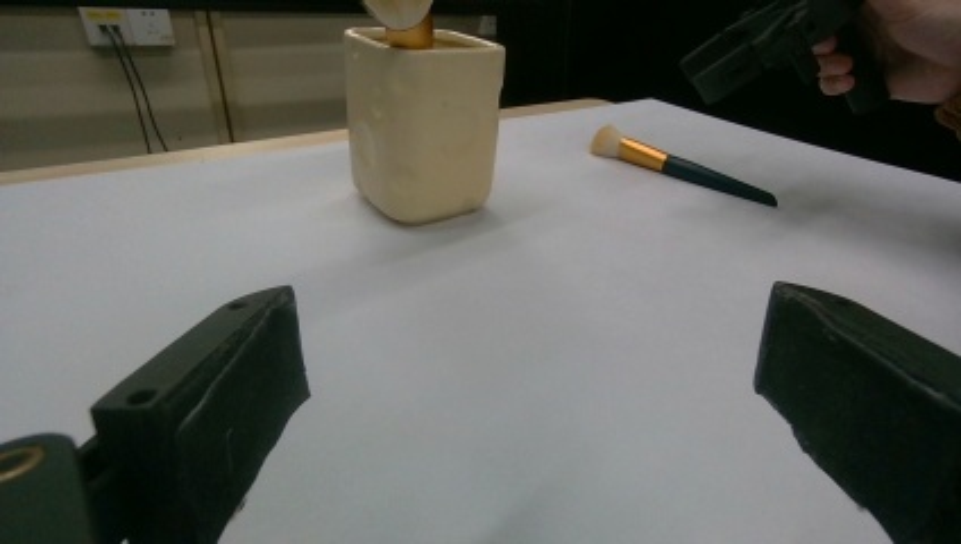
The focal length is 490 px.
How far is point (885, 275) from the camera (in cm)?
32.2
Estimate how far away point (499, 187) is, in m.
0.395
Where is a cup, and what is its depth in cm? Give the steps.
Location: (424, 119)
Opposite edges: (424, 51), (424, 223)
Apparent size = 223 - 51 = 172 px
True size: about 10.4 cm
Depth = focal length * true size / apparent size = 490 * 10.4 / 172 = 29.6 cm
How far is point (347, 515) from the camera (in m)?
0.156
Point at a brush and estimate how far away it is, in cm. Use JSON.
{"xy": [683, 171], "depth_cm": 43.6}
